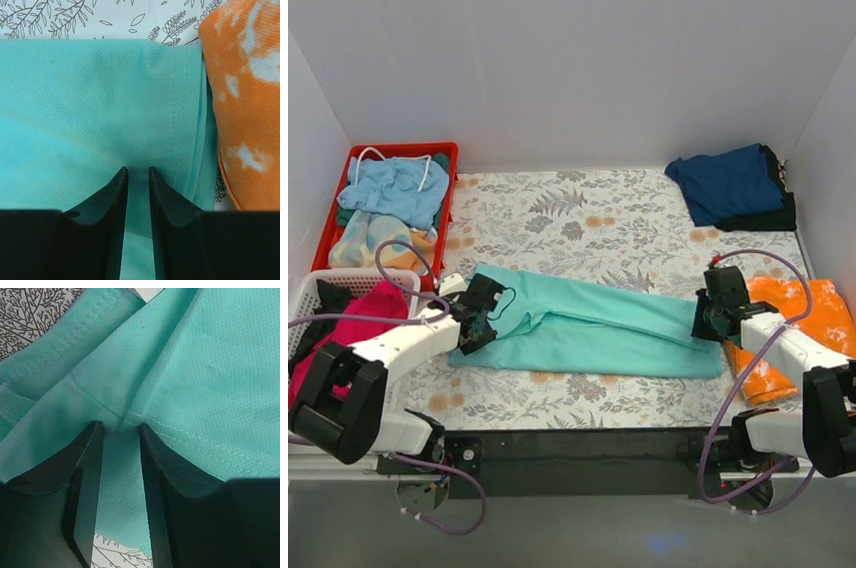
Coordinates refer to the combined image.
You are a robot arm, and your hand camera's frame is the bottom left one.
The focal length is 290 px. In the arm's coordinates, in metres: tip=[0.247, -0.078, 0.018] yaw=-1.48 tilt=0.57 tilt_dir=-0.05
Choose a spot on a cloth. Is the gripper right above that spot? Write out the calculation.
Cloth: at (245, 348)
Where the gripper would land: (119, 429)
Gap right in the image ≈ 0.062 m
Gap up in the image ≈ 0.042 m
Image right, in the arm's axes = (cos(yaw), sin(yaw)) = (cos(-1.48), sin(-1.48)) = (0.091, -0.996)
Image up, in the arm's axes = (-sin(yaw), cos(yaw)) = (0.996, 0.091)
Move = gap right × image right + gap up × image up = 0.062 × (0.091, -0.996) + 0.042 × (0.996, 0.091) = (0.047, -0.058) m
Goal = tip + move = (0.247, -0.078) + (0.047, -0.058) = (0.294, -0.136) m
Distance to move = √(0.047² + (-0.058)²) = 0.075 m
Lined up (within 0.02 m)? 0.075 ≥ 0.02, so no
